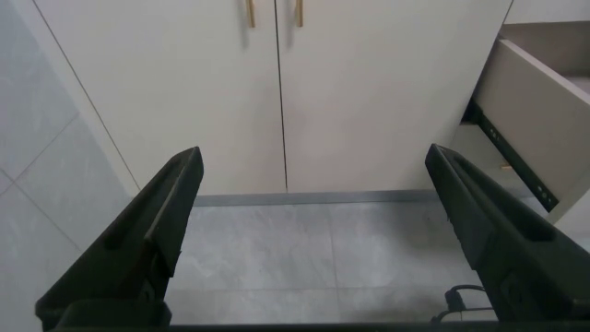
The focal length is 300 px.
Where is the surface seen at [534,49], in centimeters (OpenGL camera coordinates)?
(49.6, 24.6, -61.4)

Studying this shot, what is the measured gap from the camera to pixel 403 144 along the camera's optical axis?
720 mm

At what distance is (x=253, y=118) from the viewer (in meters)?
0.651

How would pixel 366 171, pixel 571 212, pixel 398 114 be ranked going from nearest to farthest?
pixel 571 212 < pixel 398 114 < pixel 366 171

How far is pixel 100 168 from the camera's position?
0.676m

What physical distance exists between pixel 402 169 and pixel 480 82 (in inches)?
10.26

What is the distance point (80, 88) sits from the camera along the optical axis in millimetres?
579

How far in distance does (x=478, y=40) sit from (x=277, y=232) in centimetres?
64.6

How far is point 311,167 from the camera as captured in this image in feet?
2.494

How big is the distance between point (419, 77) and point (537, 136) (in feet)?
0.745

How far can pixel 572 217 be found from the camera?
0.422 metres

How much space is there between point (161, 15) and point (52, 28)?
187 millimetres

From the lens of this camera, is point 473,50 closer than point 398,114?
Yes

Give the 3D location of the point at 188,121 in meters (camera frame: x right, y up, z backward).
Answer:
(-0.226, 0.102, -0.647)

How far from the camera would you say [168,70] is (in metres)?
0.567

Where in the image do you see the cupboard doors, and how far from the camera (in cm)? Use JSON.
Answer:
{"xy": [276, 83], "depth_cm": 59.8}

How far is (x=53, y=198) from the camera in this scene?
54.5cm

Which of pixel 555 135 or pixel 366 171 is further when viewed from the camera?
pixel 366 171
